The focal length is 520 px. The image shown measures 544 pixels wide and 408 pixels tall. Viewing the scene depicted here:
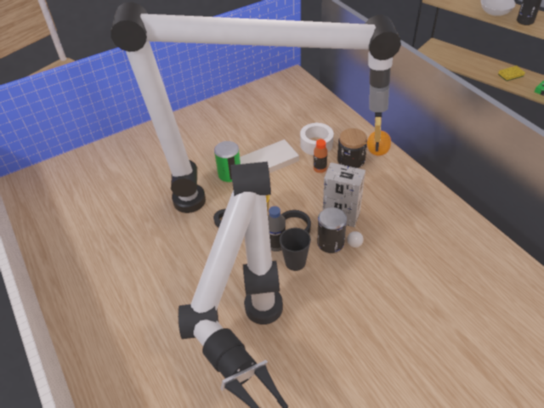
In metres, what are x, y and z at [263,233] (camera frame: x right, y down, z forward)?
(-0.019, 0.063, 1.121)

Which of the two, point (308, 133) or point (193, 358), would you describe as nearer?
point (193, 358)

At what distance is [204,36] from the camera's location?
1135mm

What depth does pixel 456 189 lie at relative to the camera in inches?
66.76

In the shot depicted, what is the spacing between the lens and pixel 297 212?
146.7cm

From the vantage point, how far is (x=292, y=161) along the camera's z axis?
5.344ft

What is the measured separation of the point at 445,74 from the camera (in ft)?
5.002

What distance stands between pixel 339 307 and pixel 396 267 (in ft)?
0.645

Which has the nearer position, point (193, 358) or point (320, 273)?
point (193, 358)

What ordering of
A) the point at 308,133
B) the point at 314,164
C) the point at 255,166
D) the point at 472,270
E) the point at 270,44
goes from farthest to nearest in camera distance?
the point at 308,133 > the point at 314,164 > the point at 472,270 > the point at 270,44 > the point at 255,166

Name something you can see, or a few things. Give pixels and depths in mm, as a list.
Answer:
- can (331, 229): 1315 mm
- box (344, 190): 1360 mm
- jar (352, 148): 1545 mm
- bottle (275, 227): 1332 mm

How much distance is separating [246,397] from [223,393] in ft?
0.682

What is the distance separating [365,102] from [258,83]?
1.327 feet

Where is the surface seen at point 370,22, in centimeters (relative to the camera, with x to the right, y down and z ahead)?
(23.1, -42.8, 122.1)

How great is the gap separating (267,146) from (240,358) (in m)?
0.821

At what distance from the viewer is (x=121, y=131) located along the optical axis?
1781mm

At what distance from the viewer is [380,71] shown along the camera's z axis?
1259mm

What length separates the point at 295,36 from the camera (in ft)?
3.823
